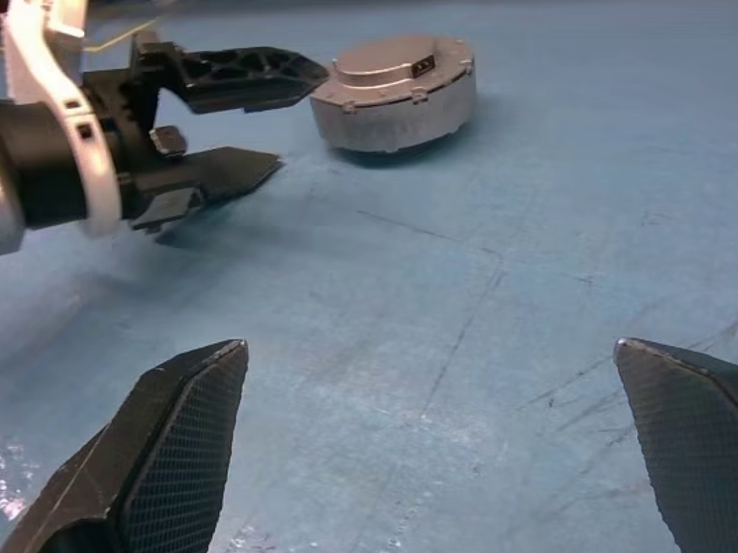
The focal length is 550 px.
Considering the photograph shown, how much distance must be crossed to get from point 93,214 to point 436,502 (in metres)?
0.178

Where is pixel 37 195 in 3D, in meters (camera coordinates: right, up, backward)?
(-0.132, 0.032, -0.216)

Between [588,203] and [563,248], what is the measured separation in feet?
0.117

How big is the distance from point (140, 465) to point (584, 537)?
131mm

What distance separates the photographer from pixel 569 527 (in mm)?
151

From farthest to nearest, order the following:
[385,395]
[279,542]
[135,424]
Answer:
1. [385,395]
2. [279,542]
3. [135,424]

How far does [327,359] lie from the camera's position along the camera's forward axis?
21.8 cm

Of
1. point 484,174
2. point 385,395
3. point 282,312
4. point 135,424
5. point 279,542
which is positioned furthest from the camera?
point 484,174

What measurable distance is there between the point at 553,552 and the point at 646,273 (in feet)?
0.414

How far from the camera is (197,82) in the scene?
0.230m

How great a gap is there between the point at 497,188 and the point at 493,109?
0.084 m

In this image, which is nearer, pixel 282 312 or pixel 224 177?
pixel 282 312

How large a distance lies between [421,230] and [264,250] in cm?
8.2

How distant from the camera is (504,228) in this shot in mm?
263

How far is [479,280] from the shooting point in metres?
0.239

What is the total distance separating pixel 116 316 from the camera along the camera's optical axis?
0.264 metres

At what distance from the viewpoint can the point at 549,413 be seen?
17.9cm

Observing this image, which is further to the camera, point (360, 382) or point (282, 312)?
point (282, 312)

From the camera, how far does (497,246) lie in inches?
10.01

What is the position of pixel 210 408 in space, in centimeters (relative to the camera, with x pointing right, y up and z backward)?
(-2.4, -2.0, -8.3)

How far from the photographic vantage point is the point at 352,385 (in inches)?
8.08

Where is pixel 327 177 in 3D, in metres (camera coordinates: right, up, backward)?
(-0.025, 0.059, -0.326)
